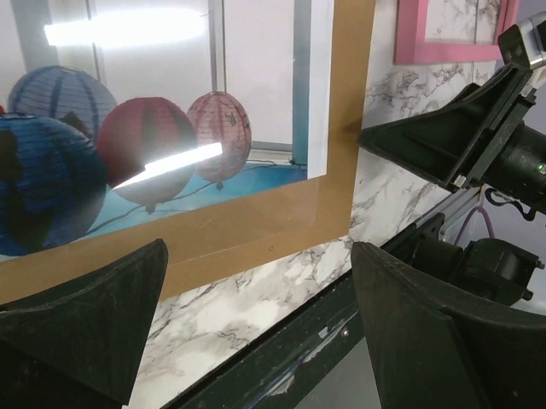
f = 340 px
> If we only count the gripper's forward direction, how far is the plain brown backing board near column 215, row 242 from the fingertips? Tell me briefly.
5.8 cm along the approach axis.
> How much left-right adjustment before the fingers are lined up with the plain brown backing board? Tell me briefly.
Just about 3.8 cm left.
